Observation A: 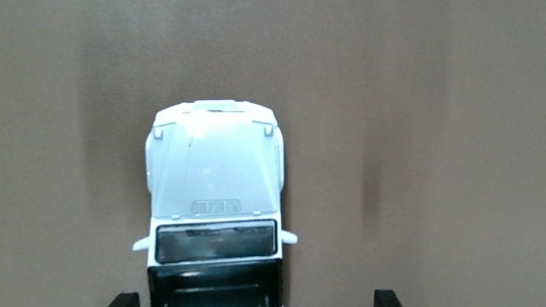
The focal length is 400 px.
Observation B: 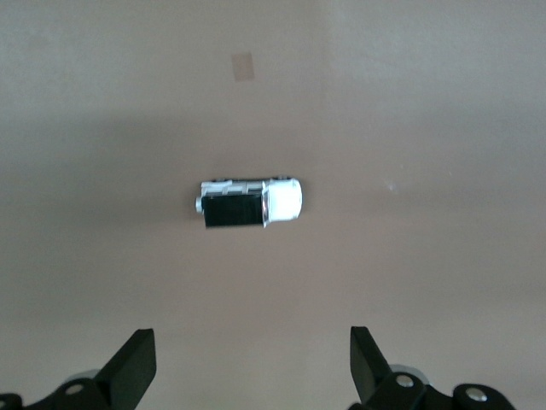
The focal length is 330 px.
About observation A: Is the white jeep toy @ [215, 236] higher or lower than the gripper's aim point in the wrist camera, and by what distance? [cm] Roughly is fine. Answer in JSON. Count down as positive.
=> {"down_cm": -4}
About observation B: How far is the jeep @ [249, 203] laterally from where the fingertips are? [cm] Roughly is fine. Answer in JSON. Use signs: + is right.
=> {"right_cm": -2}
